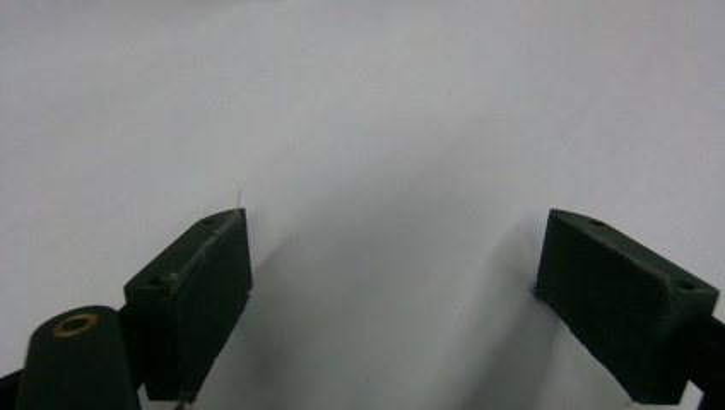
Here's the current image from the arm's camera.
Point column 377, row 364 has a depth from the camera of 4 inches.
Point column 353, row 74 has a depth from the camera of 6 inches.
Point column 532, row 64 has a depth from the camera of 6 inches.
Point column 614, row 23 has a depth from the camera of 6 inches.
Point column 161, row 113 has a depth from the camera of 6 inches.
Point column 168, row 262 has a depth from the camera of 3 inches.
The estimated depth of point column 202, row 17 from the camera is 6 inches.
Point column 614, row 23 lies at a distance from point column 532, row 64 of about 2 inches.
